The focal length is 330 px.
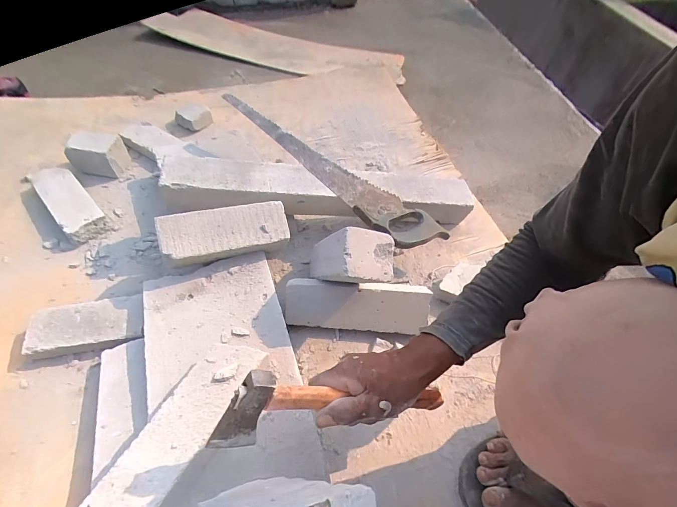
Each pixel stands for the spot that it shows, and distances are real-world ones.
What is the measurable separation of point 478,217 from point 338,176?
35.4 cm

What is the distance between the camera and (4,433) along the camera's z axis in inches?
18.80

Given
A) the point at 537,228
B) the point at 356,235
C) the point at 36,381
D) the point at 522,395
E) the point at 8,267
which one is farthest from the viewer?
the point at 8,267

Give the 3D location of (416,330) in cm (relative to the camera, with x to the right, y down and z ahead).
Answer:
(13.2, 13.0, 55.7)

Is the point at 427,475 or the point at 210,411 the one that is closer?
the point at 210,411

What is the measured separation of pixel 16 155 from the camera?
81.6 centimetres

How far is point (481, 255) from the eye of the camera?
0.690m

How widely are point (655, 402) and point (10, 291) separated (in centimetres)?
88.7

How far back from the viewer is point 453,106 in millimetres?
1123

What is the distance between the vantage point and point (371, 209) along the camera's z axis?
1.984ft

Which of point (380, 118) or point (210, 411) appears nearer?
point (210, 411)

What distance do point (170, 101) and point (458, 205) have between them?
928 mm

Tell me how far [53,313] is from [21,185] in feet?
1.490

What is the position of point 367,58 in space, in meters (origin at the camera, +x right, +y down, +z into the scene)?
(0.114, -0.756, 1.280)

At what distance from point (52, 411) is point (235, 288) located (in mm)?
320

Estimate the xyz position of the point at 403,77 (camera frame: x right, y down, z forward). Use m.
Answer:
(0.231, -0.627, 1.174)

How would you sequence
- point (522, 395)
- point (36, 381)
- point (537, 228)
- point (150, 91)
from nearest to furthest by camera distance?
point (522, 395) → point (537, 228) → point (36, 381) → point (150, 91)

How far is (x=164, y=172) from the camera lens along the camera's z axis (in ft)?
1.873

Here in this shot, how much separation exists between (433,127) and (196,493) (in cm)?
103.8

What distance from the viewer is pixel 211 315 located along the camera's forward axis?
1.672 ft

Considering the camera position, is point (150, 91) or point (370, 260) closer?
point (370, 260)

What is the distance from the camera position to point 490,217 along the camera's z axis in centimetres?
76.1

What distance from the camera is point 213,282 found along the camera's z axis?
0.548 m
